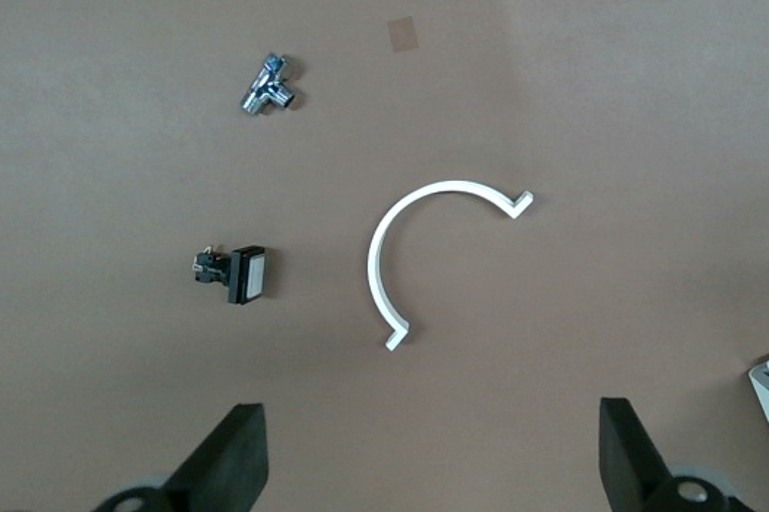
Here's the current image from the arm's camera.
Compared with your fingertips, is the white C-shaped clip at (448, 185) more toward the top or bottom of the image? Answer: top
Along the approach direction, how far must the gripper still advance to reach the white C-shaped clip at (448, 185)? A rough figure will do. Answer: 38cm
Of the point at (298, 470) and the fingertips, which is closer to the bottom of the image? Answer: the point at (298, 470)
